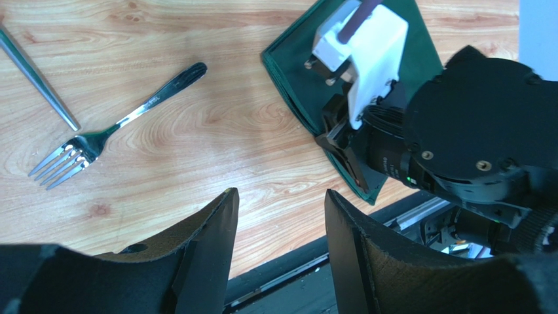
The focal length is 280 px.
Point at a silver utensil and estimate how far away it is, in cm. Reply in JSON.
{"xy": [25, 67], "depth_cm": 20.7}
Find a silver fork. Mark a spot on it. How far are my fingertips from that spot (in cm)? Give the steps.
Where the fingertips would meet: at (281, 194), depth: about 14.9 cm
Silver fork: at (80, 150), depth: about 22.8 cm
Forward = object depth - fingertip depth = 22.8 - 14.9 = 7.9 cm
Right of the fingertips: about -16.5 cm
Down from the fingertips: about -2.6 cm
Straight-line distance = sqrt(forward^2 + right^2 + down^2) = sqrt(7.9^2 + (-16.5)^2 + (-2.6)^2) = 18.5 cm
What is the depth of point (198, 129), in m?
0.277
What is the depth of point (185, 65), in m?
0.264
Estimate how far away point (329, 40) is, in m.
0.173
